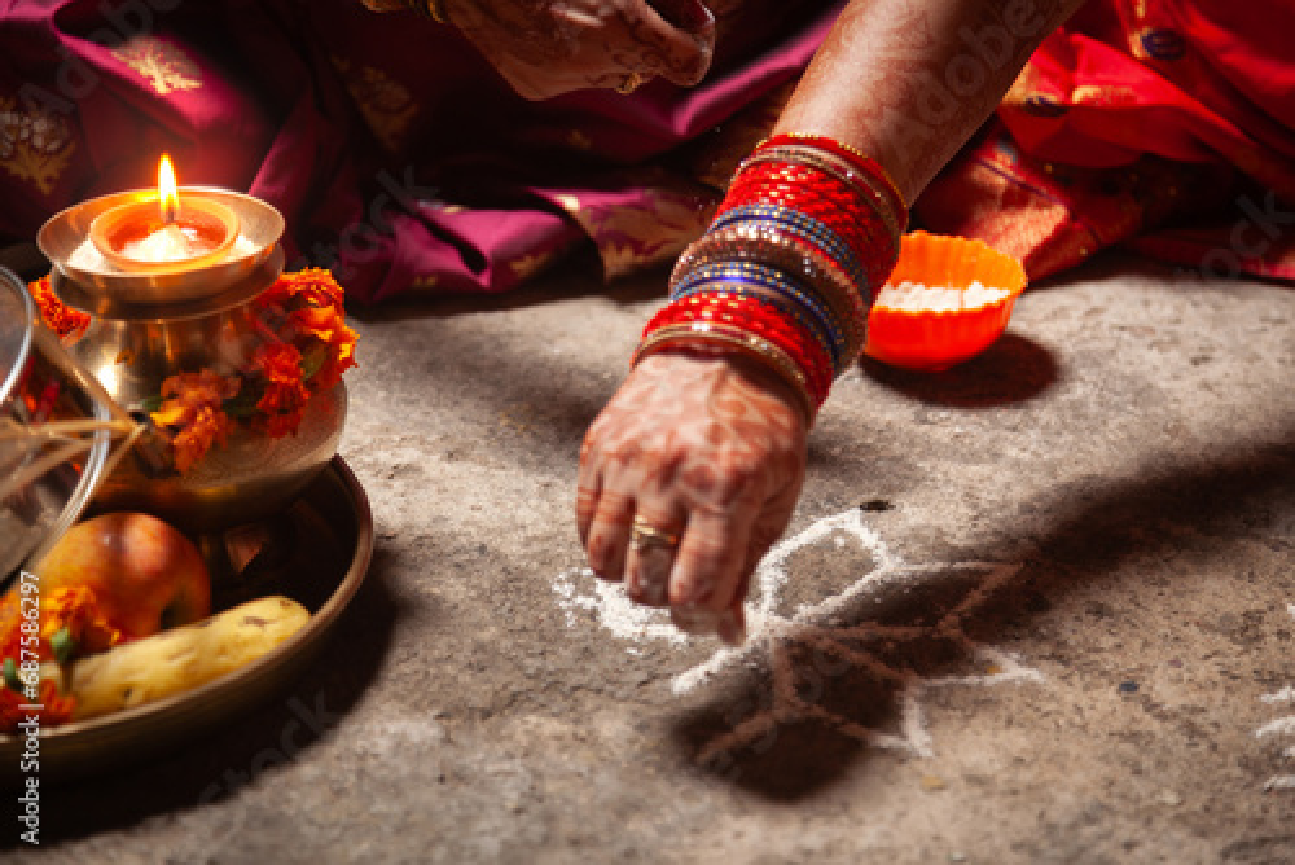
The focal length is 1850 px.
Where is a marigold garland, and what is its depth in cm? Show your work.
Position in the image: (257, 384)
Opposite edges: (66, 340), (353, 348)
Span in the image = sqrt((353 - 66)**2 + (348 - 340)**2) = 287 px
Actual span ~ 12.4 cm
Distance = focal length * actual span / span in the image = 1850 * 12.4 / 287 = 79.9 cm
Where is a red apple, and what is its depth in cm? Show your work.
Position in the image: (133, 571)
Opposite edges: (50, 550), (211, 596)
Span in the image = sqrt((211 - 50)**2 + (596 - 550)**2) = 167 px
Actual span ~ 6.9 cm
Distance = focal length * actual span / span in the image = 1850 * 6.9 / 167 = 76.4 cm
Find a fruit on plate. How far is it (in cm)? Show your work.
Position in the image: (177, 656)
Opposite edges: (63, 692), (306, 612)
Span in the image = sqrt((306 - 63)**2 + (692 - 612)**2) = 256 px
Actual span ~ 10.3 cm
Distance = focal length * actual span / span in the image = 1850 * 10.3 / 256 = 74.4 cm
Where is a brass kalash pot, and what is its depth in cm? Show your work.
Position in the image: (187, 343)
Opposite edges: (125, 192), (252, 521)
Span in the image = sqrt((252 - 125)**2 + (521 - 192)**2) = 353 px
Actual span ~ 15.0 cm
Distance = focal length * actual span / span in the image = 1850 * 15.0 / 353 = 78.6 cm
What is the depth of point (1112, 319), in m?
1.149
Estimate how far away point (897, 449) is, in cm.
99.5
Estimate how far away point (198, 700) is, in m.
0.721
